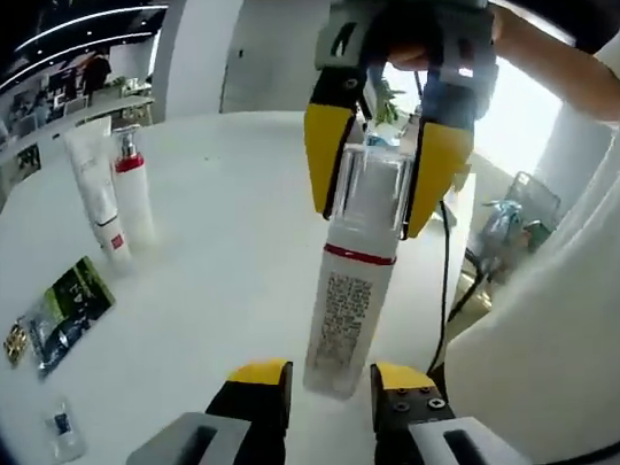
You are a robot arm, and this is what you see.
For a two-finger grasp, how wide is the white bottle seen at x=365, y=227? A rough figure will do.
3 centimeters
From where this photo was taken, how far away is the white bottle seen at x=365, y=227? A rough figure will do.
9 centimeters
